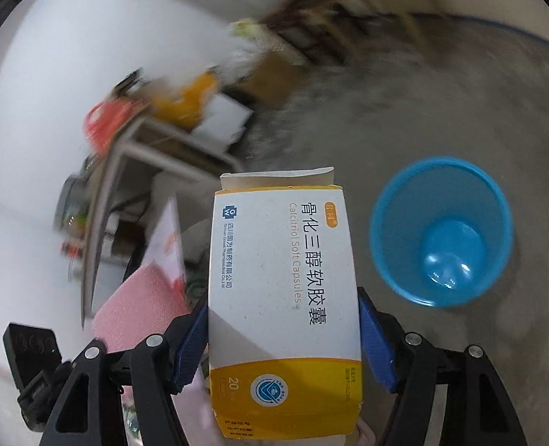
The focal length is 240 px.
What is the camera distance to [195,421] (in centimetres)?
19.8

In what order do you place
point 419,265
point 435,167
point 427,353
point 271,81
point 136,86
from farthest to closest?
point 136,86 → point 271,81 → point 419,265 → point 435,167 → point 427,353

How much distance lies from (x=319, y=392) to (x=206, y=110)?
174.6 centimetres

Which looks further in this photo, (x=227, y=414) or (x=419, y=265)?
(x=419, y=265)

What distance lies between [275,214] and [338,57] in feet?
4.101

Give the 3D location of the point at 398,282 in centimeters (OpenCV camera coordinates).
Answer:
(20.8, 9.8, 34.7)

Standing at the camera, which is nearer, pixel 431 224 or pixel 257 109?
pixel 431 224

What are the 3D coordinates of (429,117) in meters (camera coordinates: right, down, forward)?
(0.483, -0.342, 0.570)

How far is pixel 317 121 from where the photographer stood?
1.012 meters

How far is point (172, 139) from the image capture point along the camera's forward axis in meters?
1.506

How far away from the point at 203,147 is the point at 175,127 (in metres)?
0.424

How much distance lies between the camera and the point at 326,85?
104.9cm

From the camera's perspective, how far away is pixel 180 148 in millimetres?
1496

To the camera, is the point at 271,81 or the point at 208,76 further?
the point at 208,76

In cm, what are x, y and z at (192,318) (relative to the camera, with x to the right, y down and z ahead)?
(-3.5, 3.9, 8.8)

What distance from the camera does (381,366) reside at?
6.6cm

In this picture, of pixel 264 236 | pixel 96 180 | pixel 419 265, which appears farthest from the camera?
pixel 96 180

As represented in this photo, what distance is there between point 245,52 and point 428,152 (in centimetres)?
118.2

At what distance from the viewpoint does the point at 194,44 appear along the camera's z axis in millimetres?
1503

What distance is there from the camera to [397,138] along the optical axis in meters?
0.653

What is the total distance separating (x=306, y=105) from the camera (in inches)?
44.35

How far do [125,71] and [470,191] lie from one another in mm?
2316

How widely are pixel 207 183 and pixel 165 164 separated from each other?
7.68 inches
